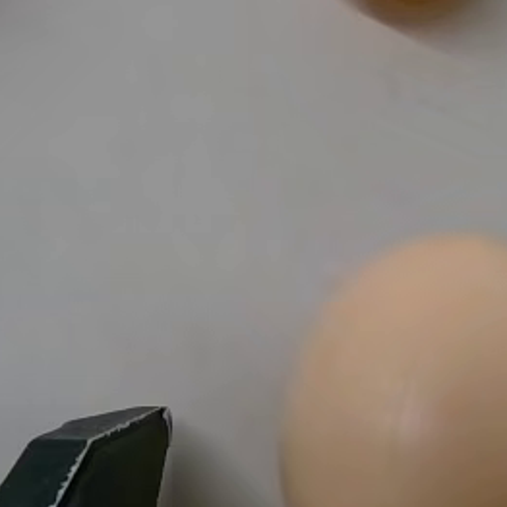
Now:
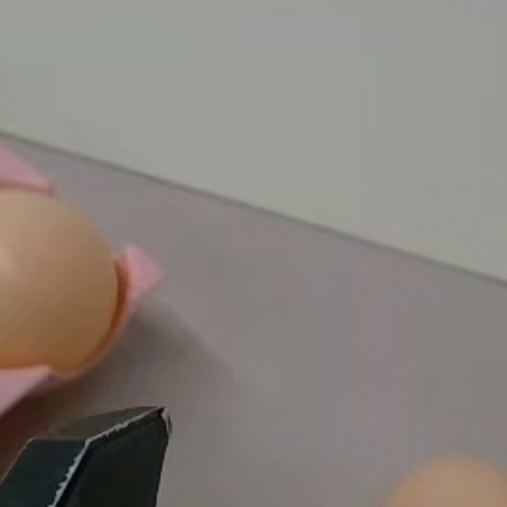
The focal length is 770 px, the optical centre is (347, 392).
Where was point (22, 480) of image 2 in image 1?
on the gripper
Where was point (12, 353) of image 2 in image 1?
out of view
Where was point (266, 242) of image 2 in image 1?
out of view
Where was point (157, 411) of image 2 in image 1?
on the gripper
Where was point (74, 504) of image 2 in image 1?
on the gripper
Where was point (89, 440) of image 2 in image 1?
on the gripper
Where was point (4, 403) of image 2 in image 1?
out of view
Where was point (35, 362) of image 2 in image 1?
out of view
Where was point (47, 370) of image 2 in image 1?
out of view
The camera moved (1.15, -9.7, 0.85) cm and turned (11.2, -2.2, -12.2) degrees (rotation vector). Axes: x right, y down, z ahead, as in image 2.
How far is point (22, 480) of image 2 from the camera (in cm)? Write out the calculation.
Same point in image 1: it moves with the camera, so can't triangulate
Depth by eye ≈ 6.8 cm
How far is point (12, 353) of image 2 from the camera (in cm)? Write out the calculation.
Same point in image 1: out of view, so can't triangulate
Depth by eye ≈ 14.5 cm
